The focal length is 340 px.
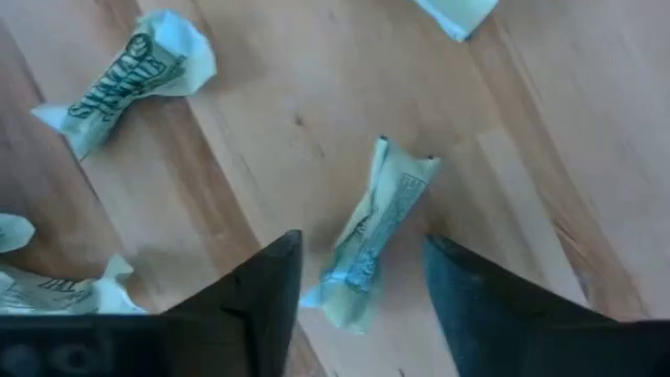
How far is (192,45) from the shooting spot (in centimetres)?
10.2

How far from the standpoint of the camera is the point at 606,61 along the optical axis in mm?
102

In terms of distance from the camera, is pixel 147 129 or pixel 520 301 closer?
pixel 520 301

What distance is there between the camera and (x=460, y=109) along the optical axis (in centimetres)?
10.6

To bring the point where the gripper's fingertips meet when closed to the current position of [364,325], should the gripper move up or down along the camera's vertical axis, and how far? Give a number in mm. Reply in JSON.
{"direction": "down", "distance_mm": 24}

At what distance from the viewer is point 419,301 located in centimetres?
11.2

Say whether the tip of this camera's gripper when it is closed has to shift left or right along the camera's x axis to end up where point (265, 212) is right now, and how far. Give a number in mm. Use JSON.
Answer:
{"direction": "left", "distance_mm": 34}

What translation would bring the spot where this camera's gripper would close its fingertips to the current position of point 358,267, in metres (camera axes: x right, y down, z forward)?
(-0.004, 0.004, -0.008)

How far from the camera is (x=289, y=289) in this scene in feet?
0.295

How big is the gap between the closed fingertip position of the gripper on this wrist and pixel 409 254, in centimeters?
1.4

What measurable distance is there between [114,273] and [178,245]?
2.0cm

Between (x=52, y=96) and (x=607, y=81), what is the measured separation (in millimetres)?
181

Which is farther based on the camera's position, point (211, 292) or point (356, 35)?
point (356, 35)

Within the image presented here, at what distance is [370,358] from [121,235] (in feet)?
0.314

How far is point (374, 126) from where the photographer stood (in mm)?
109

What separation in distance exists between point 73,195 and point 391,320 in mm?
118

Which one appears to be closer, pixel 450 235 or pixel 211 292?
pixel 211 292

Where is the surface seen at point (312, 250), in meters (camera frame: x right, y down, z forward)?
(-0.008, 0.020, 0.113)

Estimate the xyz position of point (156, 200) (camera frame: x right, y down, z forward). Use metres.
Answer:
(-0.062, 0.003, 0.116)

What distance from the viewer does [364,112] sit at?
0.109m

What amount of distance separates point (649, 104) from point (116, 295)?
0.563ft

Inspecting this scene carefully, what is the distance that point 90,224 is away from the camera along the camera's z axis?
118 millimetres

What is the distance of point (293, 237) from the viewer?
0.106m

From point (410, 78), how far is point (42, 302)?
0.445 feet

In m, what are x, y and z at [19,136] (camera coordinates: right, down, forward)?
(-0.111, -0.019, 0.118)
